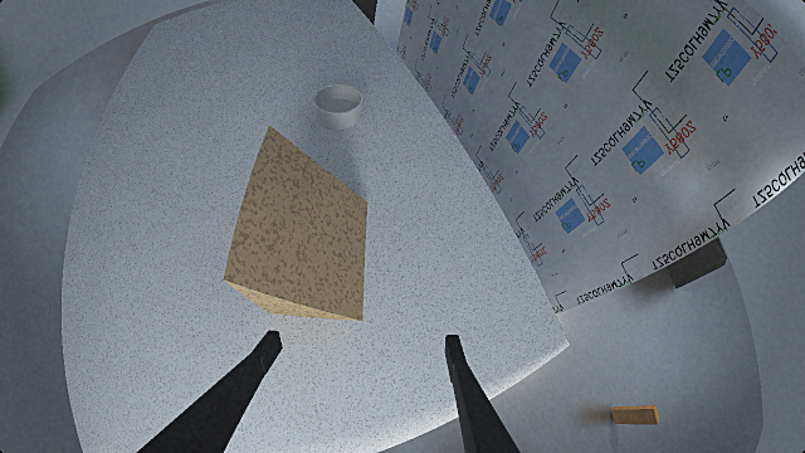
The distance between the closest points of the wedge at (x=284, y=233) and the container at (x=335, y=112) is 0.115 meters.
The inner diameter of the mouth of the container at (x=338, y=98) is 0.065 meters.
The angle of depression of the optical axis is 61°.
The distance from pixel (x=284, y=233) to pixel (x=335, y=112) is 0.209 meters.
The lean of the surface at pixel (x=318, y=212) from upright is 40°.
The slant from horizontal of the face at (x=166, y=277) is 0°.
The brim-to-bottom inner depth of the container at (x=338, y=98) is 0.025 meters.
